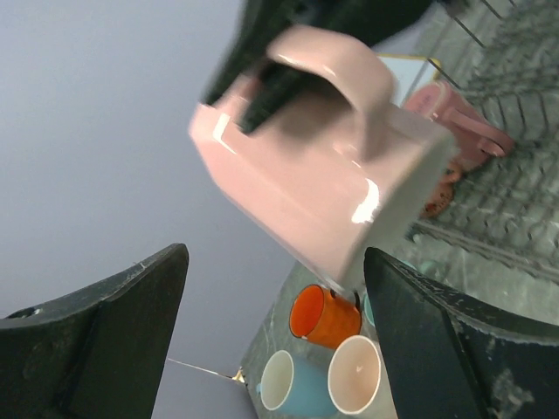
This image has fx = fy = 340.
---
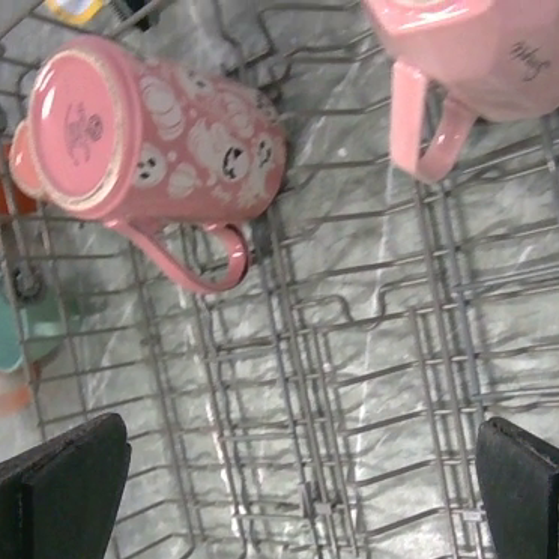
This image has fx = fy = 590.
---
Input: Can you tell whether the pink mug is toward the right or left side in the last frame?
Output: Left.
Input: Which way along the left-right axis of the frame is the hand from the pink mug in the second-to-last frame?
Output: Left.
